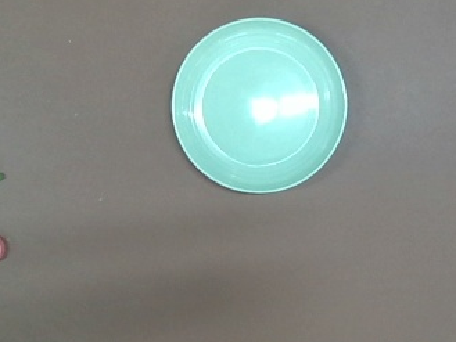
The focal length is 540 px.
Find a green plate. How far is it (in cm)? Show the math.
Pixel: (258, 101)
Endpoints: (259, 18), (259, 193)
Size in the image = 193 - 18 = 175 px
Actual size ≈ 19.9 cm
Distance = focal length * actual size / size in the image = 540 * 19.9 / 175 = 61.4 cm
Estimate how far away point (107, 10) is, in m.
0.631
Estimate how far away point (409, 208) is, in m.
0.627
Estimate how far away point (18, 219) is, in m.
0.642
